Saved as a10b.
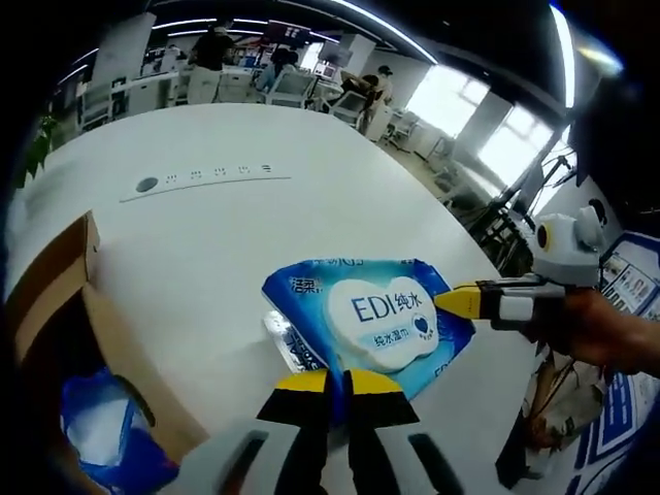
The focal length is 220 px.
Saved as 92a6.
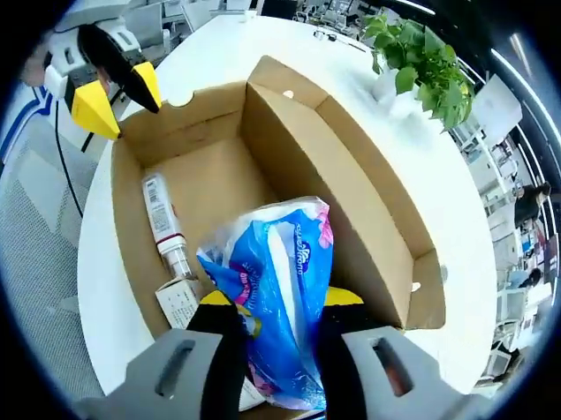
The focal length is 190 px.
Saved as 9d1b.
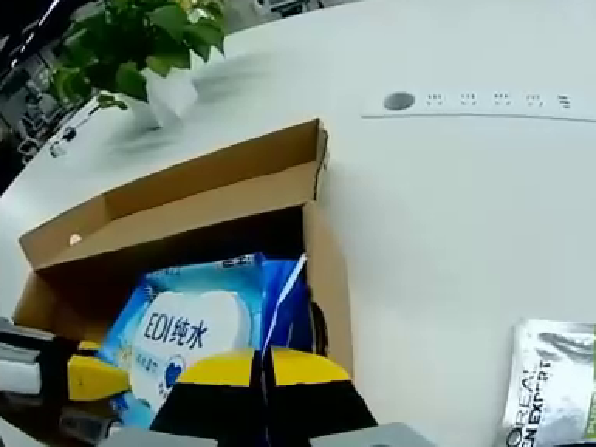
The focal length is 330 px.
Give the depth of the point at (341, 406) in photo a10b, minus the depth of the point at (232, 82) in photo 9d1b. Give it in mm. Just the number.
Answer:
-519
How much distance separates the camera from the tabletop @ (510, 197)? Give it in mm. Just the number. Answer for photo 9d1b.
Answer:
230
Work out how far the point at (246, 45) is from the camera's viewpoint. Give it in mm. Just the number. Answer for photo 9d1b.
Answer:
794
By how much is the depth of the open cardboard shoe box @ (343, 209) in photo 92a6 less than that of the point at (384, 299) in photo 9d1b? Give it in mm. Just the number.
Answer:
90
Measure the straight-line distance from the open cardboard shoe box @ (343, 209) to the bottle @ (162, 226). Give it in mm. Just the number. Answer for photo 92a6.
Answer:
160
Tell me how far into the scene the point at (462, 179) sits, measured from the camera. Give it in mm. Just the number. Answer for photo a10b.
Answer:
1596
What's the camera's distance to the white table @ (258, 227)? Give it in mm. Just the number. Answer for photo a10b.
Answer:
252
